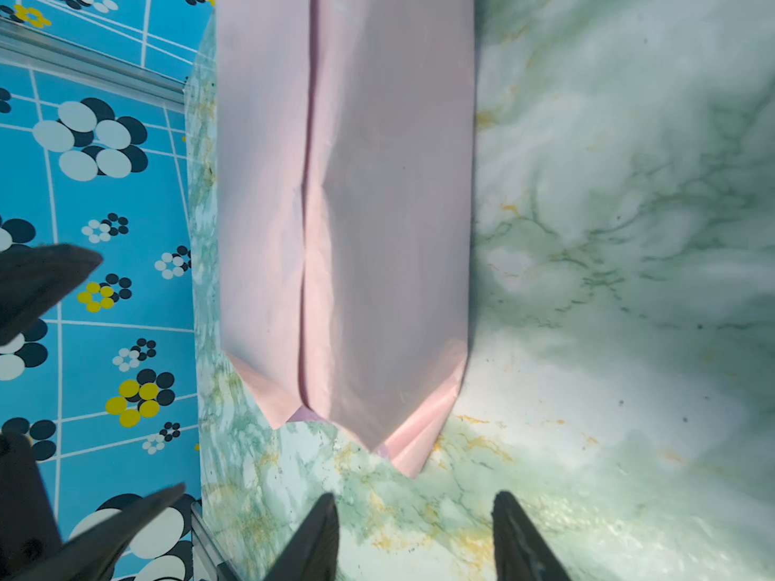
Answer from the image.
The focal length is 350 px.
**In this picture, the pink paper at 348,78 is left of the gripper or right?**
left

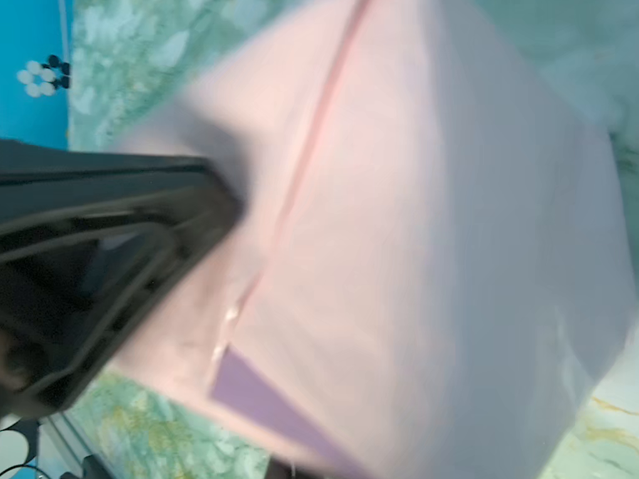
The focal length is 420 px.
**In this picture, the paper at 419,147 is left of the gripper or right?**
right

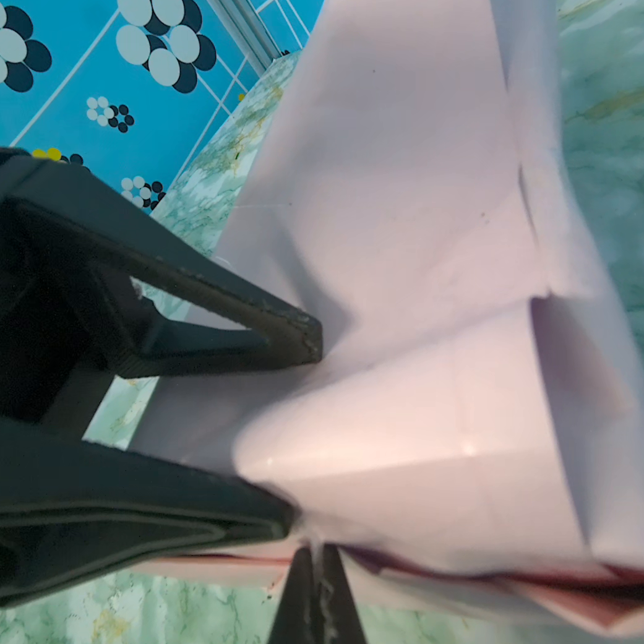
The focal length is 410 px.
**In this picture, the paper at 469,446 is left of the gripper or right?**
right

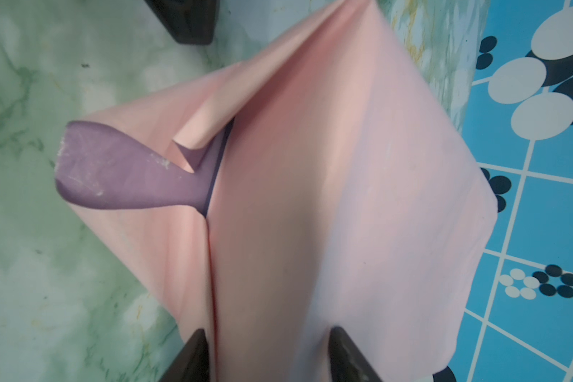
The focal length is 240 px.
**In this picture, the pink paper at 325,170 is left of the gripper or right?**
right

